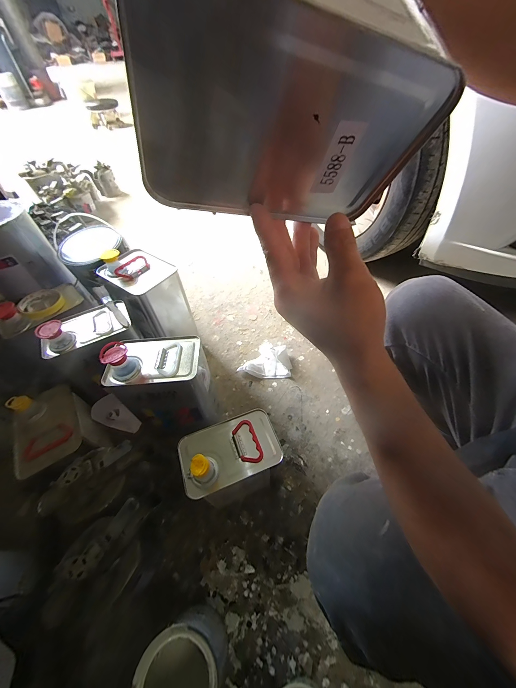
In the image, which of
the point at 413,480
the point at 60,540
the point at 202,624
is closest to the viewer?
the point at 413,480

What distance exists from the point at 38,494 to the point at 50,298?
0.428 m

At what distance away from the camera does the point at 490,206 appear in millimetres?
549

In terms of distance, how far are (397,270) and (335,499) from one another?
0.900m

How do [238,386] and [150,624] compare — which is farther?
[238,386]

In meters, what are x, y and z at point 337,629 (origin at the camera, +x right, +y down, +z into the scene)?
(0.071, 0.255, 0.223)

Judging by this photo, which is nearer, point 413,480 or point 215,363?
point 413,480

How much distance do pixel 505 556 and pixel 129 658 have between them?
2.118ft

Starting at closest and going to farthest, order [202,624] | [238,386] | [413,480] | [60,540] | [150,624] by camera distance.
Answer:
1. [413,480]
2. [202,624]
3. [150,624]
4. [60,540]
5. [238,386]

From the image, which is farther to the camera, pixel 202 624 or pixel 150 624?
pixel 150 624

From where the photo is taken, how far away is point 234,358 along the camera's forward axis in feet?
2.549

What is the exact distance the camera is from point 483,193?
53.9cm

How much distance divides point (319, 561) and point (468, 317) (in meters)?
0.347

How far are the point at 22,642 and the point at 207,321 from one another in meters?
0.734

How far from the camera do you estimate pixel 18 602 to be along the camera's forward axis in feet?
1.244

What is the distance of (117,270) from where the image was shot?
0.564 m

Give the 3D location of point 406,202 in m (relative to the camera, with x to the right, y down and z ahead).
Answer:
(0.424, -0.404, 0.711)

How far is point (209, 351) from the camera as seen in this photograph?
0.794m

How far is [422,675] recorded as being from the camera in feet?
0.658

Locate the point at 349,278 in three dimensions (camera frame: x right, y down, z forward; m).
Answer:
(0.062, -0.044, 0.168)

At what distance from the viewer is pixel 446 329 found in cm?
34.6

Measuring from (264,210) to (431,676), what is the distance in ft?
1.291

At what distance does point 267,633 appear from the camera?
1.360ft
